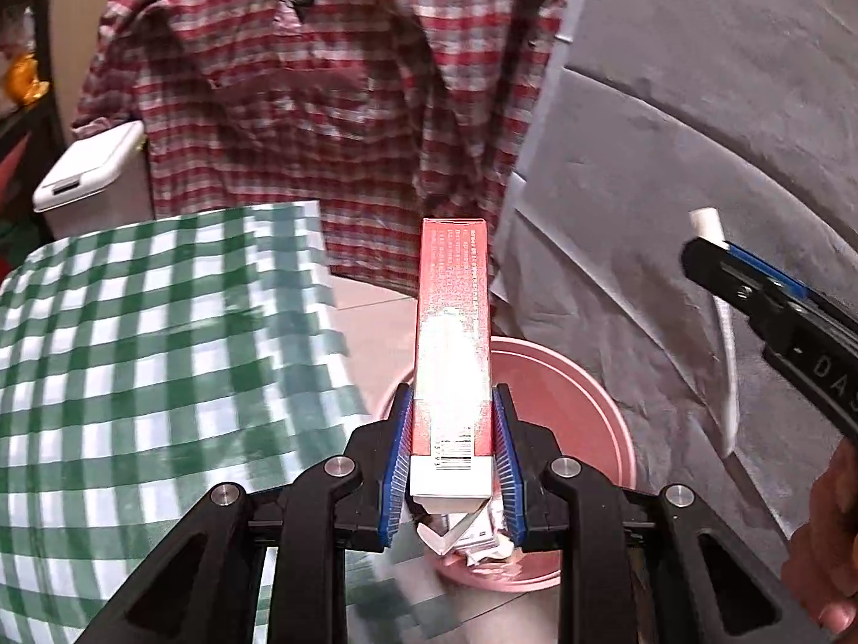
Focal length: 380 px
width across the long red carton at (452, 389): 1in
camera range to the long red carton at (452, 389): 5in
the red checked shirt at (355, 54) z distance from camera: 19in
